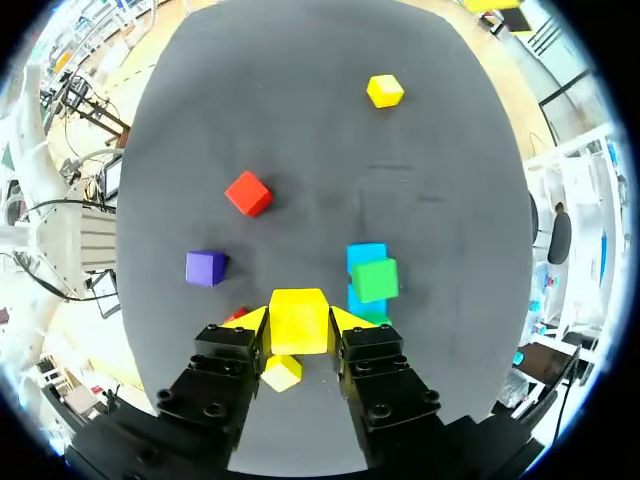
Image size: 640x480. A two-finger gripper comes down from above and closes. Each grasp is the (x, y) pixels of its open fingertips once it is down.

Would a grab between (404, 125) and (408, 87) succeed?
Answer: No

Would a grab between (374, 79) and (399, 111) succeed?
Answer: Yes

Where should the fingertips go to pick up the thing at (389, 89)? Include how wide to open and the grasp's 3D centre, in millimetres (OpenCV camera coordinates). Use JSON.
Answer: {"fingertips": [[364, 101], [404, 96]], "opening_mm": 60, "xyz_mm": [98, -165, 208]}

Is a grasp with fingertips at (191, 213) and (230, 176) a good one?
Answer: No

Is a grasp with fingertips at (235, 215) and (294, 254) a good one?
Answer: No

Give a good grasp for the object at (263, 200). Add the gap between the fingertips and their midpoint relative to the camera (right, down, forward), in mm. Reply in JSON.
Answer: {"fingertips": [[226, 180], [280, 217]], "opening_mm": 71, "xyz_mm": [-53, -35, 204]}

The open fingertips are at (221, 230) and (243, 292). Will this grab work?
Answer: No

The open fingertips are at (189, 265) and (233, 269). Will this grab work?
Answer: Yes

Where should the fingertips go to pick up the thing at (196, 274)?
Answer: [[201, 235], [217, 298]]

